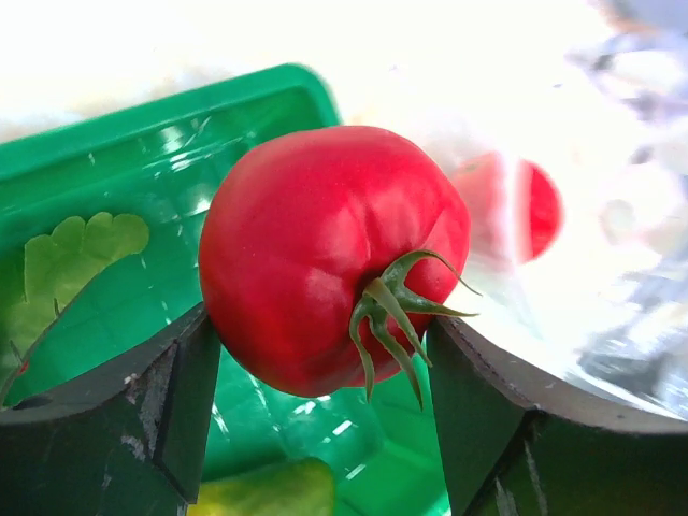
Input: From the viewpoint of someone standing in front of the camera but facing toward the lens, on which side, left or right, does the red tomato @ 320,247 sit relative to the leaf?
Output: left
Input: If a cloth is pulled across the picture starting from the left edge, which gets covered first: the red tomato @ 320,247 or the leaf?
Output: the leaf
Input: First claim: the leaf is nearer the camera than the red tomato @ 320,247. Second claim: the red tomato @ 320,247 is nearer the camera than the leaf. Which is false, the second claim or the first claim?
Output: the first claim
